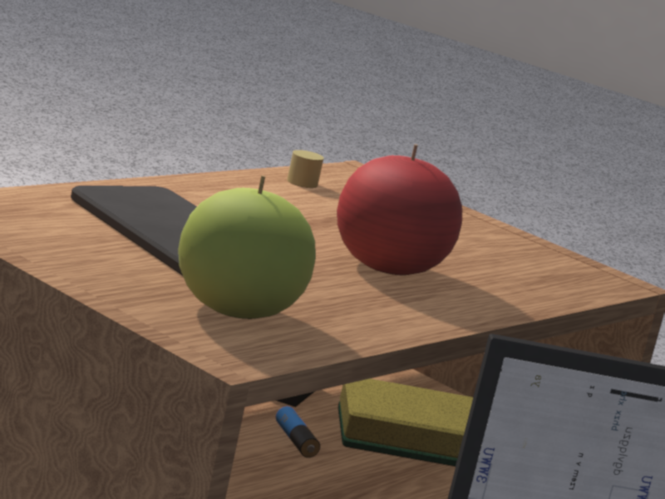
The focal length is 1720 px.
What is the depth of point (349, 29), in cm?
452.5
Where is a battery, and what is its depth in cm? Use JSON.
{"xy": [298, 432], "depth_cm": 113.0}
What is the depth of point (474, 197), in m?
3.068
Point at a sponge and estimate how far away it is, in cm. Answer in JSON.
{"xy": [403, 421], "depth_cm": 115.1}
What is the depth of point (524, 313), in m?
1.076
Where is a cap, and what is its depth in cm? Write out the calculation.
Position in the image: (305, 169)
Edges: (301, 186), (309, 151)
Size in pixels = sqrt((309 - 301)^2 + (186 - 151)^2) = 36 px
Real size ≈ 2.6 cm
Depth = focal length * real size / size in pixels = 1720 * 2.6 / 36 = 124.2 cm
